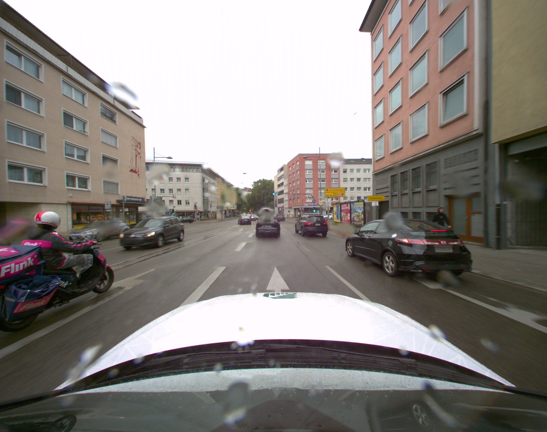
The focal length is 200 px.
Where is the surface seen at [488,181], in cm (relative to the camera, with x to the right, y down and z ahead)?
(866, -134, 839)

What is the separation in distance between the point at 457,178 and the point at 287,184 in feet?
207

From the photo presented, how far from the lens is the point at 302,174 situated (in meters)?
60.6

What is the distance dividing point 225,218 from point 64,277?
74.8 metres

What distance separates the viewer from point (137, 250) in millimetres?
10132

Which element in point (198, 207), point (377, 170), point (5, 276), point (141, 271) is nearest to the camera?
point (5, 276)

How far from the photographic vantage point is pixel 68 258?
3301mm

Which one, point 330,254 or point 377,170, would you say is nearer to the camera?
point 330,254

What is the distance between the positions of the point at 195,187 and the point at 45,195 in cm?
3882

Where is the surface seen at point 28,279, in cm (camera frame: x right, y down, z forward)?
(-342, 88, 281)

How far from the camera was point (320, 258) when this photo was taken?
758 centimetres

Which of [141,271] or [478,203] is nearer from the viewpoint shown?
[141,271]

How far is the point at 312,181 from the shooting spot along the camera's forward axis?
61155mm

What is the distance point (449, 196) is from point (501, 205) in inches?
108

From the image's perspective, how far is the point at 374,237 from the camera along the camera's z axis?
242 inches

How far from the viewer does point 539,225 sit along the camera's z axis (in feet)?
25.8

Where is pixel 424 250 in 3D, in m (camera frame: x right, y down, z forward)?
(3.23, 0.77, 4.48)

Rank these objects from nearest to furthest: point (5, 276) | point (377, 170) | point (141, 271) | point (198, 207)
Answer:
point (5, 276) < point (141, 271) < point (377, 170) < point (198, 207)

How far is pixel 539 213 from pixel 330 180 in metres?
54.4

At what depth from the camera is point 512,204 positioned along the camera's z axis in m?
7.89

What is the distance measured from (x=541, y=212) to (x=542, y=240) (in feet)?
3.65

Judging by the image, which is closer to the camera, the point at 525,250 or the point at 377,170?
the point at 525,250

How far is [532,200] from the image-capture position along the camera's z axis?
7.90 metres
